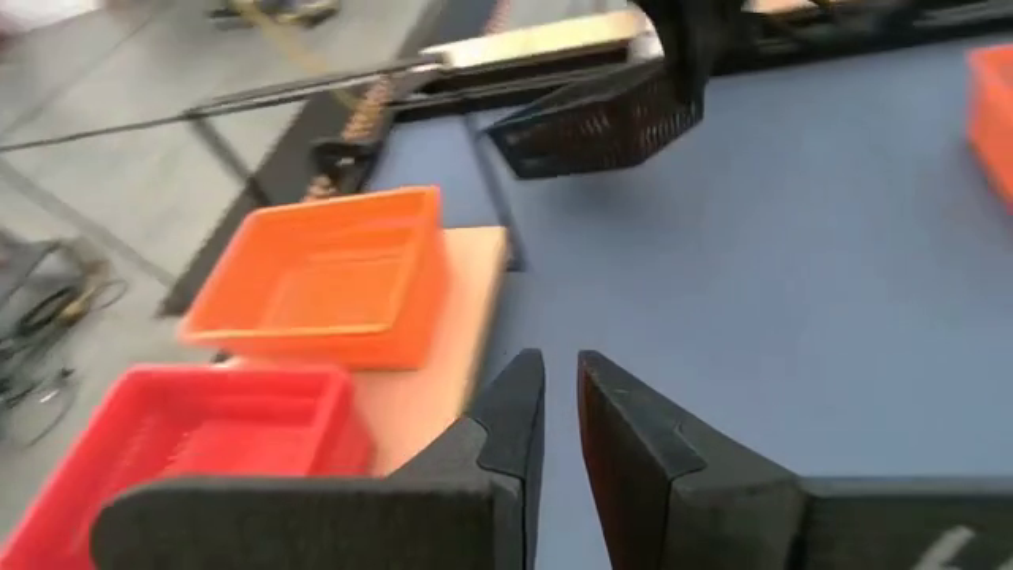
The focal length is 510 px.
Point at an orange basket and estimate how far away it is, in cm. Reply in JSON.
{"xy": [325, 290], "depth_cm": 38.8}
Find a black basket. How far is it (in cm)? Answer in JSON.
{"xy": [599, 125], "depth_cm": 34.8}
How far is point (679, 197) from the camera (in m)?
0.422
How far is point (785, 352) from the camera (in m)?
0.316
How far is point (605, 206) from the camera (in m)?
0.439
